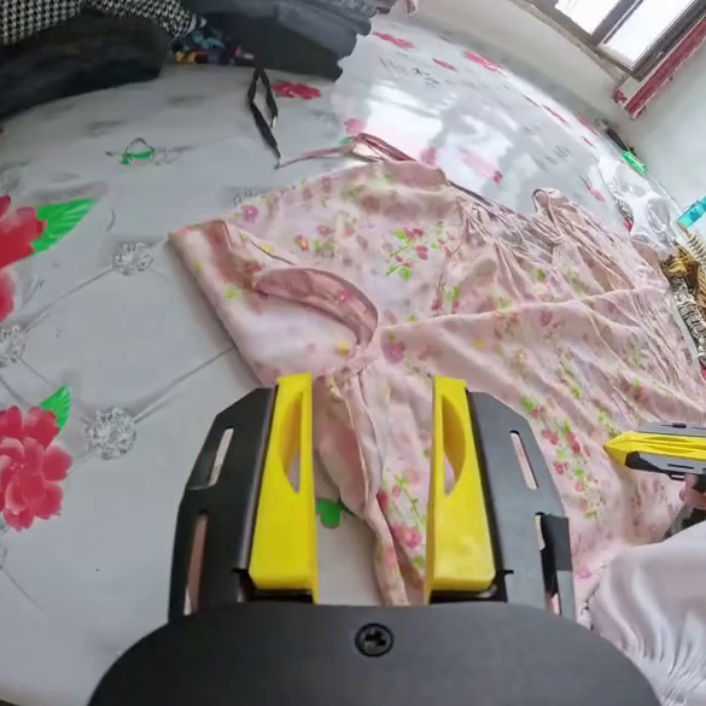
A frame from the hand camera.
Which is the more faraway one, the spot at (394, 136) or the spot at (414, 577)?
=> The spot at (394, 136) is more distant.
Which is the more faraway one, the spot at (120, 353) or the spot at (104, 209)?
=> The spot at (104, 209) is more distant.
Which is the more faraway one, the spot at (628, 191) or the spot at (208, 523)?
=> The spot at (628, 191) is more distant.
